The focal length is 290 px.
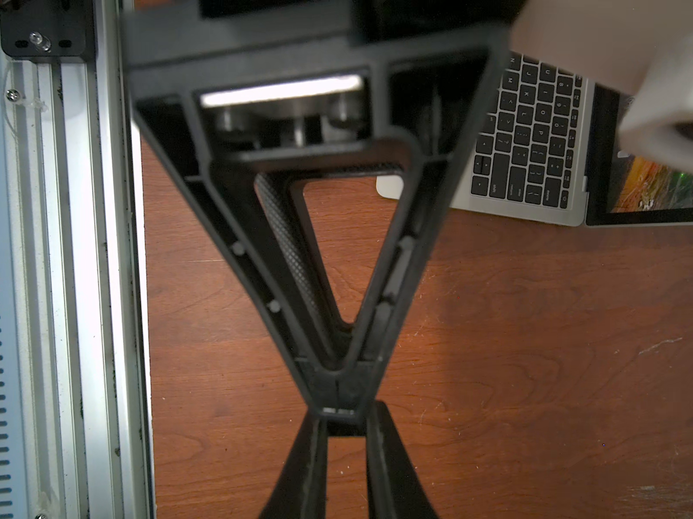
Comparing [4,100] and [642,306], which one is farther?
[642,306]

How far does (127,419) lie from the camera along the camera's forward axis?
10.97 inches

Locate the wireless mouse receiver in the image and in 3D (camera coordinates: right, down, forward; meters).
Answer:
(344, 429), at (-0.001, 0.046, 0.086)

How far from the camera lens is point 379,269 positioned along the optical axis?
0.067m

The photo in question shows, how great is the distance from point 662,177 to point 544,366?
0.191 m

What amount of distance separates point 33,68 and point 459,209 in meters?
0.402

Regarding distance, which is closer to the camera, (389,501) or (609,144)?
(389,501)

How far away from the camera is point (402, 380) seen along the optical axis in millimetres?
296

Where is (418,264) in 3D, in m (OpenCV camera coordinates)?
(0.015, 0.001, 0.062)

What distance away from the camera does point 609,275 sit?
12.06 inches

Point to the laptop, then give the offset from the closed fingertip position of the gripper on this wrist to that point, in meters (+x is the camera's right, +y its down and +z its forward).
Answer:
[527,211], offset (0.179, -0.094, 0.193)

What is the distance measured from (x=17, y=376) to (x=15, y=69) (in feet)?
0.829

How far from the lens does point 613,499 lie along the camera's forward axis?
0.323 meters

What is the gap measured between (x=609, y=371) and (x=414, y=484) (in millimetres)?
373

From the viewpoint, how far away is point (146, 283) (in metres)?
0.275

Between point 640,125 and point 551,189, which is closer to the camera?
point 640,125

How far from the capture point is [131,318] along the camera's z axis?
27.7cm

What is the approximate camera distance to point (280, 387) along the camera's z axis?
289mm

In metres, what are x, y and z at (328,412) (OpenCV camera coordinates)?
(-0.005, 0.042, 0.086)
